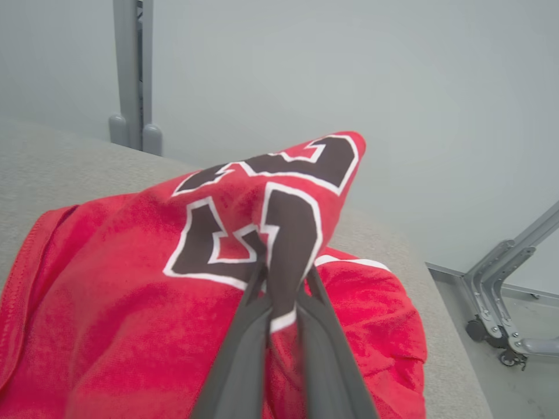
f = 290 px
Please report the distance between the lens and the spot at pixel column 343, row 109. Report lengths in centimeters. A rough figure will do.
Roughly 61 centimeters

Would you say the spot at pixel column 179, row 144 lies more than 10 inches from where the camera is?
Yes

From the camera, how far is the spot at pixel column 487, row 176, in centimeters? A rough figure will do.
Roughly 67 centimeters

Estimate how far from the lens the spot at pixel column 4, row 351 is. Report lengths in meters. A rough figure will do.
Roughly 0.12 meters

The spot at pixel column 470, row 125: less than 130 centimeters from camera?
Yes

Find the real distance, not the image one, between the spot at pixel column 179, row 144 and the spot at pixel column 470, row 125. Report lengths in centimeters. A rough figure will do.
Roughly 63 centimeters

